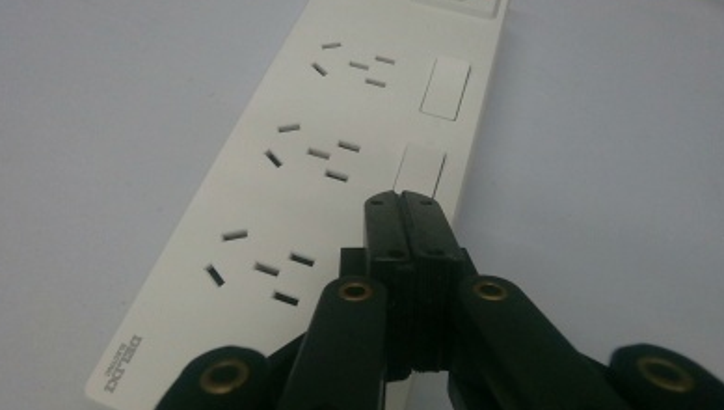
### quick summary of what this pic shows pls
A white DELIXI power strip with sockets and switches lies on a plain pale surface, with a black gripper in the foreground.

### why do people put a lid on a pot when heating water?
It traps heat and steam, so the water boils faster.

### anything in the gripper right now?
No, nothing is visible between the gripper's jaws.

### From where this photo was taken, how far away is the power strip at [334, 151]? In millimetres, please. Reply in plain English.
It's about 144 millimeters away.

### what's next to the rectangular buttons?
groups of narrow slots

